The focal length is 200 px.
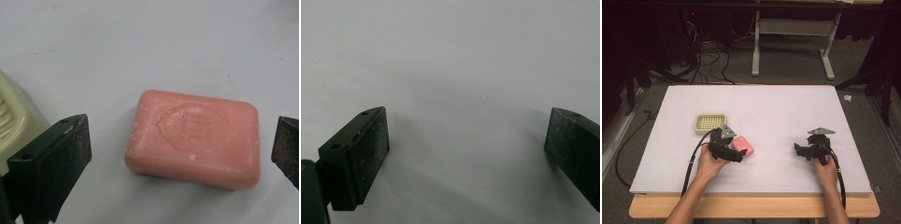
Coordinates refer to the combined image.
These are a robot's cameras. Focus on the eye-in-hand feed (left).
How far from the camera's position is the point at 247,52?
182 millimetres

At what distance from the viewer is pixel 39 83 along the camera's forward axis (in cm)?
17.9

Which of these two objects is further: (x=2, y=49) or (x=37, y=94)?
(x=2, y=49)

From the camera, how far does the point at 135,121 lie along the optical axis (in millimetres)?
123

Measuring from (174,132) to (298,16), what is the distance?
0.660ft

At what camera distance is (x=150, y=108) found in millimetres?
125

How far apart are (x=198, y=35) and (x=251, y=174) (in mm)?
144

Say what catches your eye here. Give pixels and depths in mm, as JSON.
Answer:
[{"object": "pink soap bar", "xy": [193, 138], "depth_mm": 114}]

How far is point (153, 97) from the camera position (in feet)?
0.422

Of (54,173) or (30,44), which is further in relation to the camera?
(30,44)

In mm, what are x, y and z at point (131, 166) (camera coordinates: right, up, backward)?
(-10, -31, -116)

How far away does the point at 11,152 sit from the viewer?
0.120 m

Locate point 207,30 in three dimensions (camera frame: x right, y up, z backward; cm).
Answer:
(5.9, 8.2, -20.0)

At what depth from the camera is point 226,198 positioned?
0.403 feet

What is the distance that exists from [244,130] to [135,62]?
0.367 feet

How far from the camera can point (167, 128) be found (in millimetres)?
118

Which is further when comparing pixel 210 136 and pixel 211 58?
pixel 211 58

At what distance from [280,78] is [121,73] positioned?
0.446 feet
